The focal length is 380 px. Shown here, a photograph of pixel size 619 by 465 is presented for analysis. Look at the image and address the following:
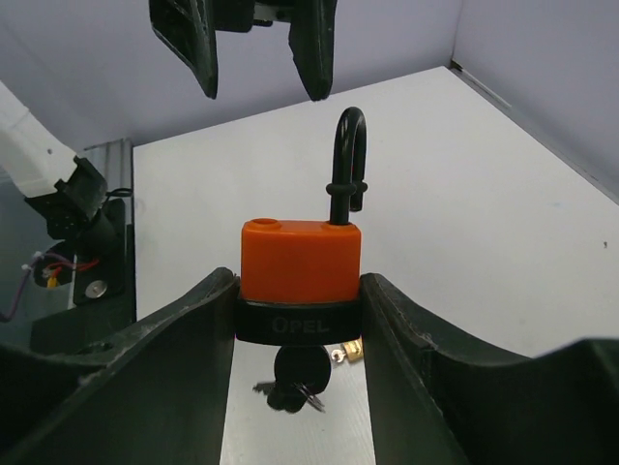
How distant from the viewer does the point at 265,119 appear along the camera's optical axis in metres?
0.775

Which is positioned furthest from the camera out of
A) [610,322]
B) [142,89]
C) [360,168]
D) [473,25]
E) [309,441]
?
[473,25]

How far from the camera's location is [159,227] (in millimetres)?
606

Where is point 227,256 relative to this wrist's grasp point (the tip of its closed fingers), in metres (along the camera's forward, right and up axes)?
(0.405, -0.113, -0.020)

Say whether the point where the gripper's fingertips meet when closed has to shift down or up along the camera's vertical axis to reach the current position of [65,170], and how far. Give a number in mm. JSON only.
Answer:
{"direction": "up", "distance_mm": 91}

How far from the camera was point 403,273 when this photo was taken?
0.507 m

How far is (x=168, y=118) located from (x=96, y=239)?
33.9cm

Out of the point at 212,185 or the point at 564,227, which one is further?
the point at 212,185

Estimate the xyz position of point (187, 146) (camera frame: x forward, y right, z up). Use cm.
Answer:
(74.0, -23.4, 16.1)

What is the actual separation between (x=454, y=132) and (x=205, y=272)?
501 millimetres

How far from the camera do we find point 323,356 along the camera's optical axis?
139 mm

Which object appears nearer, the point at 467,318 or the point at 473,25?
the point at 467,318

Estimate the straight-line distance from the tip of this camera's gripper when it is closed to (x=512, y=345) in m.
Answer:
0.387

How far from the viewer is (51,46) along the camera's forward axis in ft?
2.047

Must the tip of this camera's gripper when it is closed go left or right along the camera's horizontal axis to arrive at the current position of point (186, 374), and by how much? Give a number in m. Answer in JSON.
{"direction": "left", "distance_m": 0.022}

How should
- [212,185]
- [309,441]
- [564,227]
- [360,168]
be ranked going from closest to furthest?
[360,168] < [309,441] < [564,227] < [212,185]

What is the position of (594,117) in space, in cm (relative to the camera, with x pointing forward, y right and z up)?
(58.5, 44.8, 17.4)

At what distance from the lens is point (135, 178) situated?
692 millimetres

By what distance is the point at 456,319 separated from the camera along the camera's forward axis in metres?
0.460

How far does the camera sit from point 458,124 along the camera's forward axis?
2.313 feet

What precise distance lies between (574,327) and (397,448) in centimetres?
46.2

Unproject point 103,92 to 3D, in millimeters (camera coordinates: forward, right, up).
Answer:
(701, -378, 255)

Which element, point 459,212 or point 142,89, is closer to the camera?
point 459,212

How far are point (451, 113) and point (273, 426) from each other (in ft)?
2.059

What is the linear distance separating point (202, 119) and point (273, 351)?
21.30 inches

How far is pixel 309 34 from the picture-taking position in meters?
0.204
